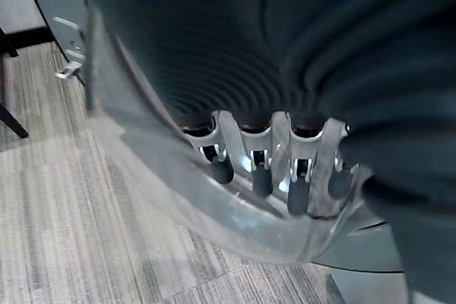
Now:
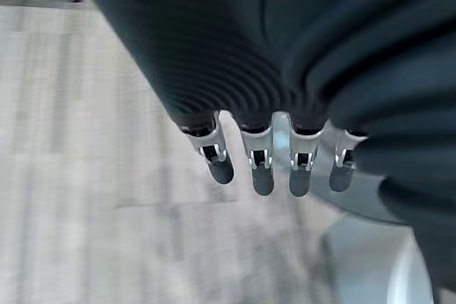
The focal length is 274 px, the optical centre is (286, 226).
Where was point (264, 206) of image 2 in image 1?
[257, 267]
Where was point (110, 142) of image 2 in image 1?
[86, 257]
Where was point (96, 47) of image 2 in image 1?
[50, 166]
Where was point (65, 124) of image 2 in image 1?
[38, 254]
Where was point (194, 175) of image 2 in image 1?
[178, 260]
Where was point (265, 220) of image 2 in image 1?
[263, 282]
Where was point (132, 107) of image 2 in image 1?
[99, 213]
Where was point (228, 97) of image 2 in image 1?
on the gripper
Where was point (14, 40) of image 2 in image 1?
out of view
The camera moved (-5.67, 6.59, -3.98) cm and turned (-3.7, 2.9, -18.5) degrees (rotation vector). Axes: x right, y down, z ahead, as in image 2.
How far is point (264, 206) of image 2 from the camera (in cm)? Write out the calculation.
Match in image 1: (257, 267)
Lens distortion: small
Without the rotation = (257, 267) rotated by (3.7, -2.9, 18.5) degrees = (235, 236)
Parallax in y = 236 − 206 = 30 px
Pixels from centre = 236 − 226 = 10 px
Depth = (focal length × move down − pixels from centre × move ahead) ÷ parallax = (274 × 6.59 − 10 × (-3.98)) ÷ 30 = (1805.66 − (-39.8)) ÷ 30 = 1845.46 ÷ 30 = 61.5 cm
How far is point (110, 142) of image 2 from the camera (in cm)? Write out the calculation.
Match in image 1: (86, 257)
Lens distortion: small
Without the rotation = (86, 257) rotated by (3.7, -2.9, 18.5) degrees = (67, 170)
Parallax in x = 67 − 110 = -43 px
Pixels from centre = 67 − 286 = -219 px
Depth = (focal length × move right − pixels from centre × move ahead) ÷ parallax = (274 × (-5.67) − (-219) × (-3.98)) ÷ (-43) = (-1553.58 − 871.62) ÷ (-43) = -2425.2 ÷ (-43) = 56.4 cm
